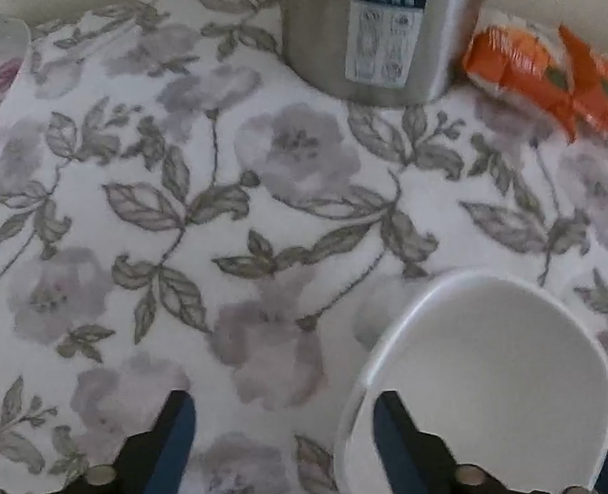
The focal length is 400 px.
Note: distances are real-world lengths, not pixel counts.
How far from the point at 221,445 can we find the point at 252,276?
8.6 centimetres

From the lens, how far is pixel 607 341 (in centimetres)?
18.5

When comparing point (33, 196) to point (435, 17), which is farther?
point (33, 196)

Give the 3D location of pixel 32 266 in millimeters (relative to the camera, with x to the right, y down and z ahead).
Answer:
(-168, 7, 204)

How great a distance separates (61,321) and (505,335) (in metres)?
0.228

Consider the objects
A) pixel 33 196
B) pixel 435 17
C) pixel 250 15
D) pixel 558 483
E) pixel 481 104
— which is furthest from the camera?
pixel 250 15

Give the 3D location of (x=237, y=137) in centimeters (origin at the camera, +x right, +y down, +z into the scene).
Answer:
(-4.0, -6.7, 23.3)

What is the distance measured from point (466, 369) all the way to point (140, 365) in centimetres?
16.2

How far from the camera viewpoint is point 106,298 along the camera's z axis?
19.7 cm

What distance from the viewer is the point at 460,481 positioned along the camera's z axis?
0.069m

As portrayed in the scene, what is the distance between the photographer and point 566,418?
13.3 centimetres

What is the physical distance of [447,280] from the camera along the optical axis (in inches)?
5.29

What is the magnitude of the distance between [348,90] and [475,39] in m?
0.094

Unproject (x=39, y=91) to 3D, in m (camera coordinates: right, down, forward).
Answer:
(-0.218, -0.140, 0.262)

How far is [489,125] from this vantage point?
23.8 cm

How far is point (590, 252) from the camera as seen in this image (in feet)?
0.675

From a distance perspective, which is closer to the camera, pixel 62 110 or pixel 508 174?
pixel 508 174

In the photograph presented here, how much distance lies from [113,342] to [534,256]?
0.791 feet

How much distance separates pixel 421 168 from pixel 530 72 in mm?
107

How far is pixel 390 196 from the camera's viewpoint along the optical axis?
21.7cm

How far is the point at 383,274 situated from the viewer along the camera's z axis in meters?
0.201

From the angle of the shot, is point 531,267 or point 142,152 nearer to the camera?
point 531,267

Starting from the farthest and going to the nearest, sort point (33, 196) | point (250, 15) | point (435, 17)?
point (250, 15) → point (33, 196) → point (435, 17)
